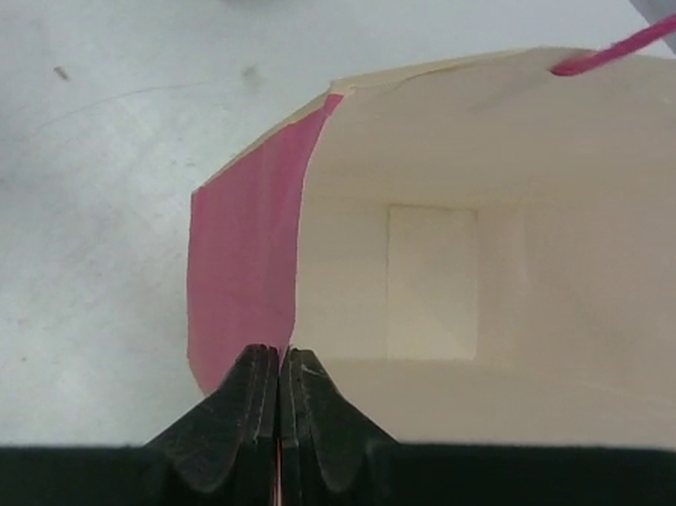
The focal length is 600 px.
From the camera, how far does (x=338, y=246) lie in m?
0.399

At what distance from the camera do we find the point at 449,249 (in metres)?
0.414

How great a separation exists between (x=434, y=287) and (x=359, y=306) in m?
0.053

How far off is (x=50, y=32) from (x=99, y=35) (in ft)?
0.106

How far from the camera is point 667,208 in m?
0.285

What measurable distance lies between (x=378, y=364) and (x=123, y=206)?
0.662ft

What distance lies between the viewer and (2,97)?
37.9 centimetres

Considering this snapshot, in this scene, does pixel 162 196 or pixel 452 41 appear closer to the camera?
pixel 162 196

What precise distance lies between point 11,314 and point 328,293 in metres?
0.212

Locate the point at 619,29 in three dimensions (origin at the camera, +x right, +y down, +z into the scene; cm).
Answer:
(21.5, -17.2, 48.0)

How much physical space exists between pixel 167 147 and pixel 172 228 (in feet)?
0.182

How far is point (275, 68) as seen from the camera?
42.0 cm

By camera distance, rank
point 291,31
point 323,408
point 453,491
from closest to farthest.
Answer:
point 453,491 → point 323,408 → point 291,31

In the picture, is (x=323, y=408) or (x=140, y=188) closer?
(x=323, y=408)

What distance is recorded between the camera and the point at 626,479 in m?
0.034

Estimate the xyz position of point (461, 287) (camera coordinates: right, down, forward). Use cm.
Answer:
(8.2, 2.3, 41.3)

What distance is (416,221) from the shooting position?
41.1 cm

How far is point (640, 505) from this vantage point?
3.3cm

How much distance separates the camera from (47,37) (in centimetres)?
38.6

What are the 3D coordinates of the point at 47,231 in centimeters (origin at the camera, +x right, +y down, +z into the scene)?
(-19.5, -1.5, 38.4)

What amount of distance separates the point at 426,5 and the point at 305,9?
3.56 inches

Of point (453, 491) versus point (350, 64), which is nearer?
point (453, 491)

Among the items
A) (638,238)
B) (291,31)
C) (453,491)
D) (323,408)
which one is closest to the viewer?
(453,491)
